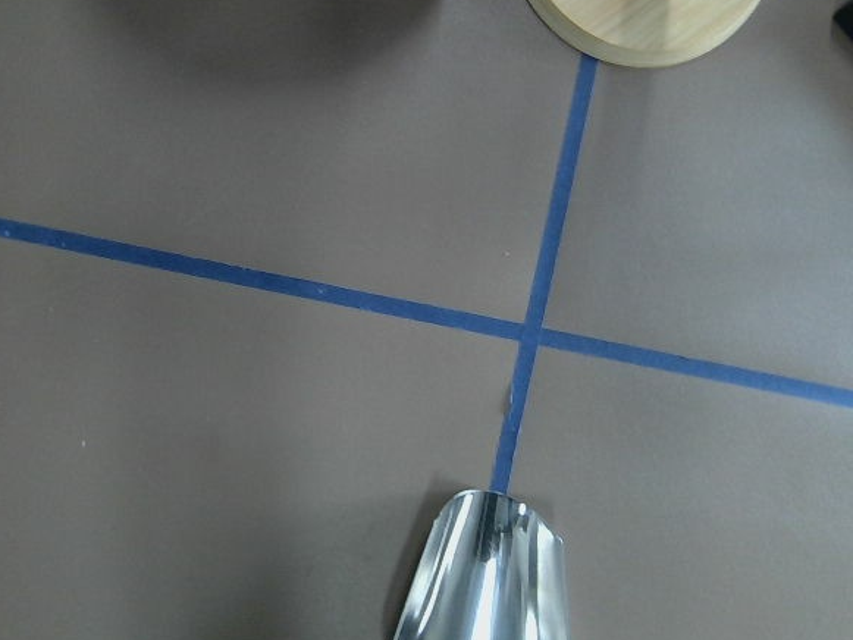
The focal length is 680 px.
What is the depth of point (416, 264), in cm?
37.4
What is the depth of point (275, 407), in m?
0.370
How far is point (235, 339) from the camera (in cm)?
36.9
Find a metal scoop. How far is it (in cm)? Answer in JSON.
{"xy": [486, 599], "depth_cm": 35.5}
